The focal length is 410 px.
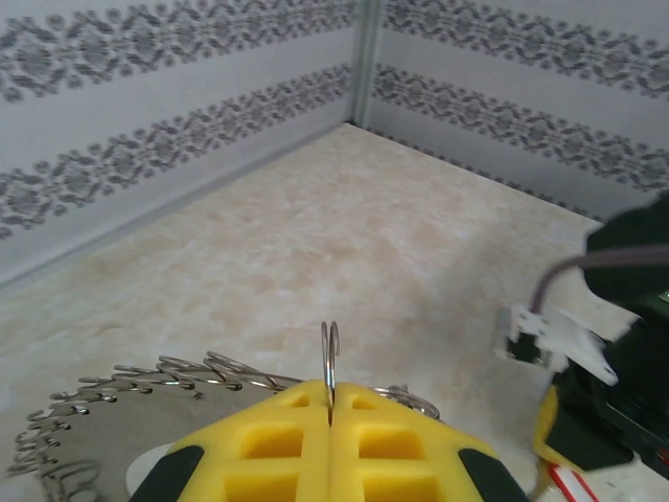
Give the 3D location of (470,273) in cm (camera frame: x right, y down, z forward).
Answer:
(18.1, 2.4, 51.9)

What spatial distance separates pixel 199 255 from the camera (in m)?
0.50

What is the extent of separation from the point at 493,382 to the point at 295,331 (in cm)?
20.3

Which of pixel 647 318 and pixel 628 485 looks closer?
pixel 647 318

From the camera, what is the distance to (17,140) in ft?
1.35

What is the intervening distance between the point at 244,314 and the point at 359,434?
1.249ft

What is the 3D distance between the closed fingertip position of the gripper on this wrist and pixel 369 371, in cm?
31.6

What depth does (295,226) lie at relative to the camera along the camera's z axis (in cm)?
56.1

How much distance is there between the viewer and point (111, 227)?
0.53 m

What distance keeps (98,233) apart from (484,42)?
2.191 ft

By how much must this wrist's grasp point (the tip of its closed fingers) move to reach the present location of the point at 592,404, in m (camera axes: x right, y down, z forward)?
(0.181, 0.068, 0.185)

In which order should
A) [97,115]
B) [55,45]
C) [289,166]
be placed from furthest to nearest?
1. [289,166]
2. [97,115]
3. [55,45]

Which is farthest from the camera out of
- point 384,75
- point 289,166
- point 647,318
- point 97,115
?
point 384,75

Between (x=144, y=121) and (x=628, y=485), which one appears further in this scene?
(x=144, y=121)

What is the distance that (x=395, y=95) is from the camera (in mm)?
830

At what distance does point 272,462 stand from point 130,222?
55.5cm

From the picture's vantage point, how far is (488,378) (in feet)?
1.32

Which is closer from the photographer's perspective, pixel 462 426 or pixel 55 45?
pixel 462 426

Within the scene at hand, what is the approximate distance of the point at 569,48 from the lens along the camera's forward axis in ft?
2.03

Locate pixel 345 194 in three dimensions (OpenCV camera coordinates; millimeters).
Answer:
(28, -93, 633)

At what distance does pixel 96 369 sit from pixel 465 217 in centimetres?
51.0

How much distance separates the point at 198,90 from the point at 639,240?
0.53 meters

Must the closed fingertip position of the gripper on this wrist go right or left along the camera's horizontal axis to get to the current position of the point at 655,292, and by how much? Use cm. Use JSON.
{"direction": "right", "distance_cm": 16.8}

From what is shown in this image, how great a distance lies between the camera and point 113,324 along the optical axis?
41.2cm

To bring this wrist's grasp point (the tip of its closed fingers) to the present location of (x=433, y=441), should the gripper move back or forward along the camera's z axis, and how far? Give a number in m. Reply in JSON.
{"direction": "back", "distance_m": 0.028}

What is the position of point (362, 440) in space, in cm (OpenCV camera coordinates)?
(0.6, 3.3, 7.2)

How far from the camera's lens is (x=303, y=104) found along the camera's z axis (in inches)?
29.72
